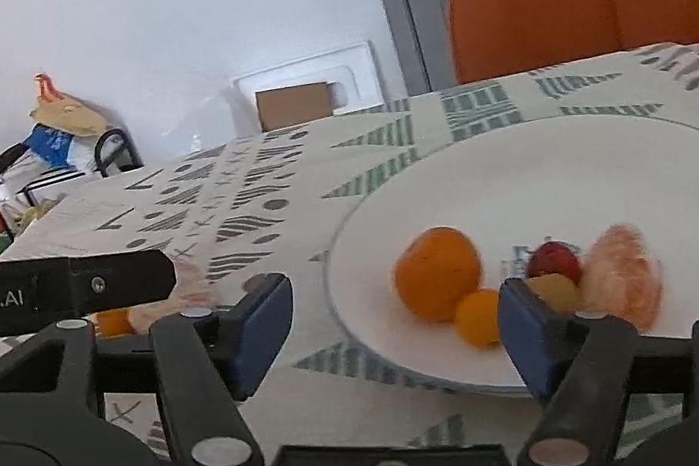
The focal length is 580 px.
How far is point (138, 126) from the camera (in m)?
1.89
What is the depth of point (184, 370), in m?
0.07
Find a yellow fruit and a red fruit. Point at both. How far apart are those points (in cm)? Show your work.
Yellow fruit: at (476, 320), depth ≈ 22.2 cm
Red fruit: at (553, 258), depth ≈ 24.1 cm
Offset in the image plane ≈ 4.2 cm
Depth offset = 24.1 − 22.2 = 1.9 cm
Straight-line distance = √(offset in the image plane² + depth offset²) = √(4.2² + 1.9²) = 4.6 cm
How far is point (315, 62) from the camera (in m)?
1.75
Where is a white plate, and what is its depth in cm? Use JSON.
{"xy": [514, 188], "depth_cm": 31.9}
